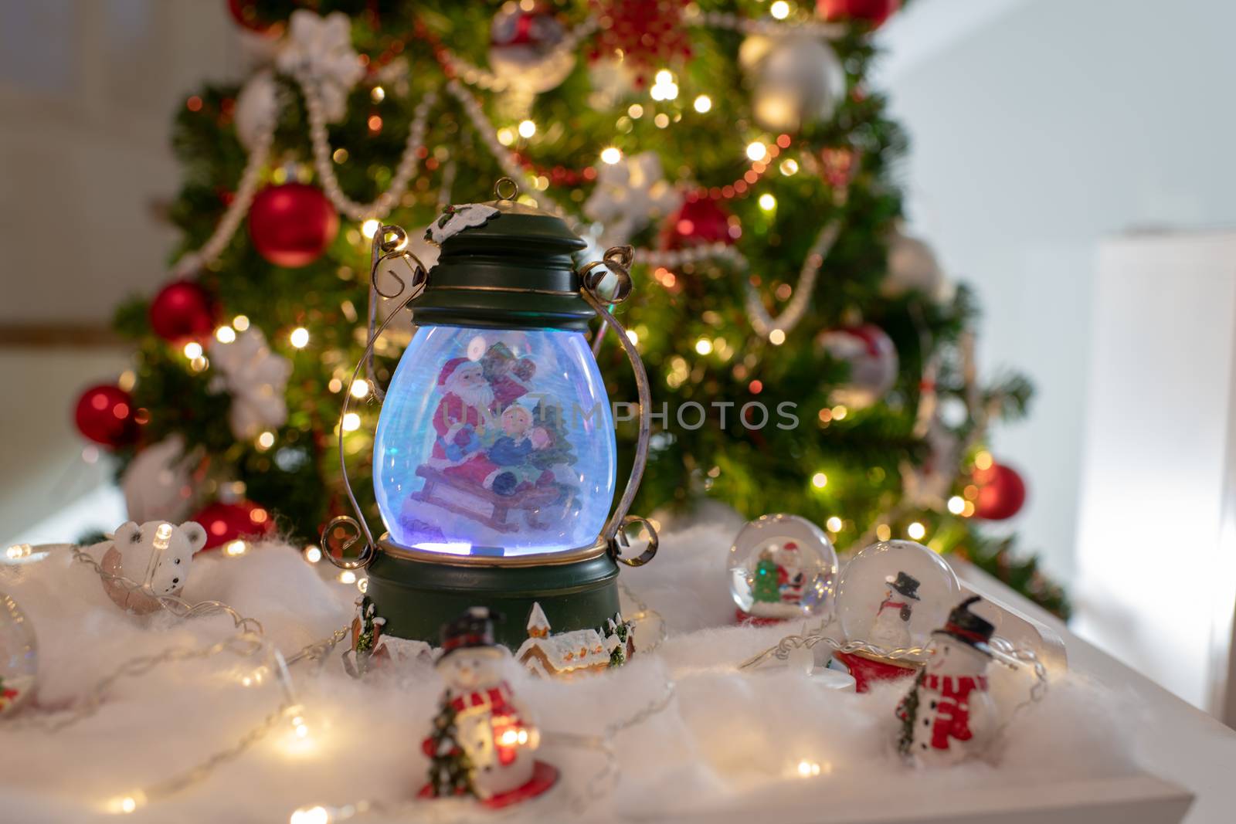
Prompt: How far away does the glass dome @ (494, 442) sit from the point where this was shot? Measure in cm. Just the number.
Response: 79.1

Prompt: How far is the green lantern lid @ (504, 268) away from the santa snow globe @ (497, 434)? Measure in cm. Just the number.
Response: 8.5

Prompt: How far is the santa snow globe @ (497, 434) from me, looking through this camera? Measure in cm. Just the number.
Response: 79.1

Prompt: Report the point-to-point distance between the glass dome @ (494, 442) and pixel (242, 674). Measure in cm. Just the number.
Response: 17.0

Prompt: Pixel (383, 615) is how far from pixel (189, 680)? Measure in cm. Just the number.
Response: 12.0

